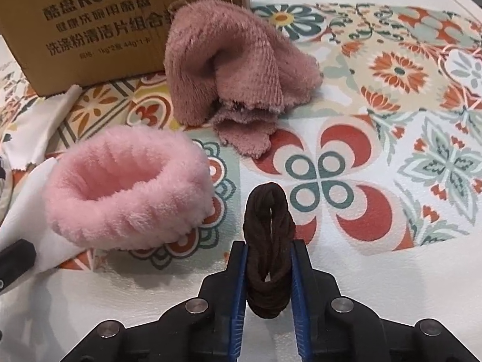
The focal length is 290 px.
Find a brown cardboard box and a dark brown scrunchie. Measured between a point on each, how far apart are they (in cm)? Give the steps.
Brown cardboard box: pixel (78, 8), depth ≈ 16.7 cm
Dark brown scrunchie: pixel (269, 225), depth ≈ 12.2 cm
Difference across the image ≈ 21.0 cm
Depth difference = 16.7 - 12.2 = 4.5 cm
Straight-line distance = √(difference across the image² + depth difference²) = √(21.0² + 4.5²) = 21.5 cm
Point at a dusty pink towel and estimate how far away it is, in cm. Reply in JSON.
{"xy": [232, 72], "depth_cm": 17.9}
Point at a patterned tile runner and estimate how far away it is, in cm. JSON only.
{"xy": [425, 137], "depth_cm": 18.4}
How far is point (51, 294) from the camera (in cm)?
13.5
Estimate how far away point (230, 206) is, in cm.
16.4
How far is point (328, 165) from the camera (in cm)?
17.5
